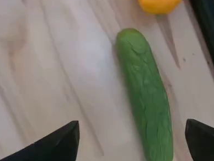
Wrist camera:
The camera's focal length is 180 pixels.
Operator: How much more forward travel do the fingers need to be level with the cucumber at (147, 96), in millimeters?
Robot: 76 millimeters.
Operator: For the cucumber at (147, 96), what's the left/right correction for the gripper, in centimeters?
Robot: 2.3 centimeters to the right.
